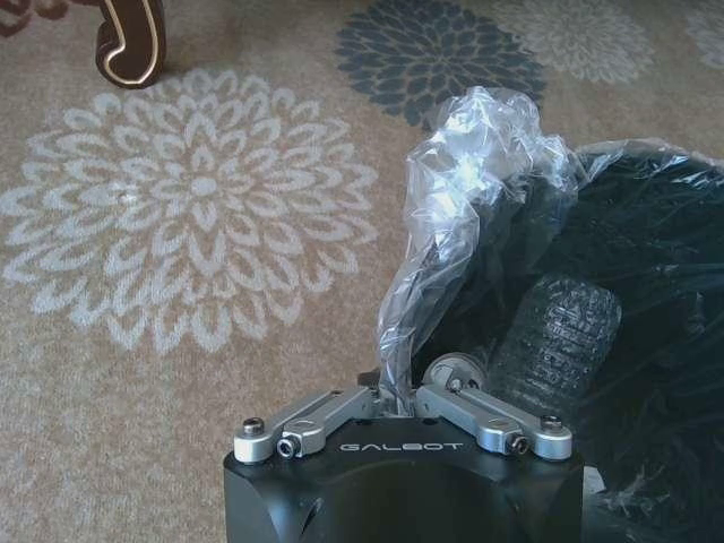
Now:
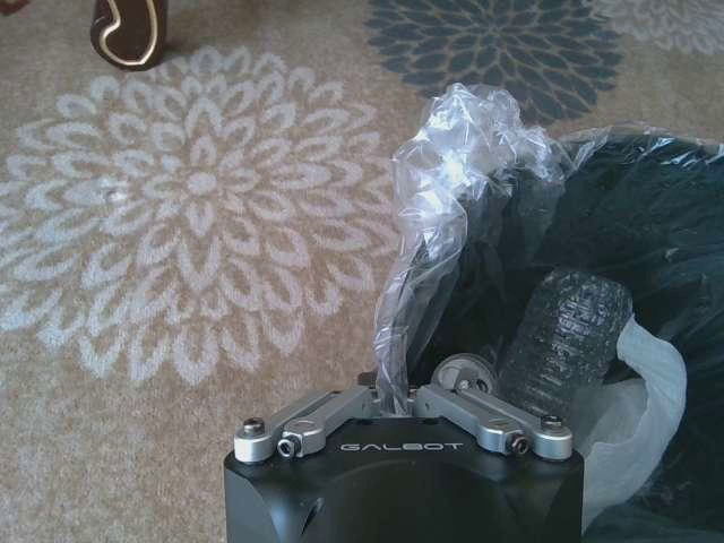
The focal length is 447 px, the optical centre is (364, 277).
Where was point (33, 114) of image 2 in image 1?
[42, 126]
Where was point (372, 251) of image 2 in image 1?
[354, 240]
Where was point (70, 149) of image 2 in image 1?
[81, 157]
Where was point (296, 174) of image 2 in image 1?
[286, 178]
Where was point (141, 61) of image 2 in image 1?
[140, 81]
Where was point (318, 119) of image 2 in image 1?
[300, 132]
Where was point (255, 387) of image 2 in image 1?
[264, 352]
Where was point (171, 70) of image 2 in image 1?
[166, 89]
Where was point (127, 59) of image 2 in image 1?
[127, 79]
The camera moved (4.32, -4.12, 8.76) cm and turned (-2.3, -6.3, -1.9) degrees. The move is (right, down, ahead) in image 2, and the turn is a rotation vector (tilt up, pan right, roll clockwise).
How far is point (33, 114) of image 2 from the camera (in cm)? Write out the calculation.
In image 1: (42, 126)
Lens distortion: small
Without the rotation = (42, 126) rotated by (2.3, 6.3, 1.9) degrees = (113, 108)
Disparity in x = 113 − 33 = 80 px
Pixels from centre = 113 − 364 = -251 px
Depth = (focal length × move right − pixels from centre × move ahead) / disparity = (447 × 4.32 − (-251) × 8.76) / 80 = (1931.04 − (-2198.76)) / 80 = 4129.8 / 80 = 51.6 cm
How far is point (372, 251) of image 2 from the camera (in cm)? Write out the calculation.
In image 1: (354, 240)
Lens distortion: small
Without the rotation = (354, 240) rotated by (2.3, 6.3, 1.9) degrees = (405, 222)
Disparity in x = 405 − 372 = 33 px
Pixels from centre = 405 − 364 = 41 px
Depth = (focal length × move right − pixels from centre × move ahead) / disparity = (447 × 4.32 − 41 × 8.76) / 33 = (1931.04 − 359.16) / 33 = 1571.88 / 33 = 47.6 cm
